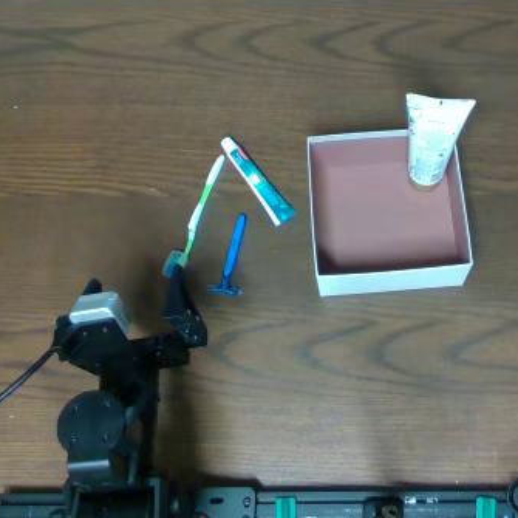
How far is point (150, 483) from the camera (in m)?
0.65
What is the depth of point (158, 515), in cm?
64.0
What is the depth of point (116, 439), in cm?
59.3
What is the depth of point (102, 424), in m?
0.59
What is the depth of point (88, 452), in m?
0.58
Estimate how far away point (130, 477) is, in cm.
62.1
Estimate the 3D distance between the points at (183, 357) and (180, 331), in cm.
3.2
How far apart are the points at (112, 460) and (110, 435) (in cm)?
2.1
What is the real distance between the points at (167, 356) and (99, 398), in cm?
11.6
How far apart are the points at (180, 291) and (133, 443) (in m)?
0.16
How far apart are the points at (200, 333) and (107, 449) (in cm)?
17.1
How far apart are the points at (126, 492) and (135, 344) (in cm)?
13.7
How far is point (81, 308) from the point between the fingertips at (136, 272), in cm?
6.8
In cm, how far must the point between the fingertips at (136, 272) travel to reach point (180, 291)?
7.2
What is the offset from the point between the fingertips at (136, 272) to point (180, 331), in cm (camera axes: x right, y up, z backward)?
5.9, -5.7, 5.3
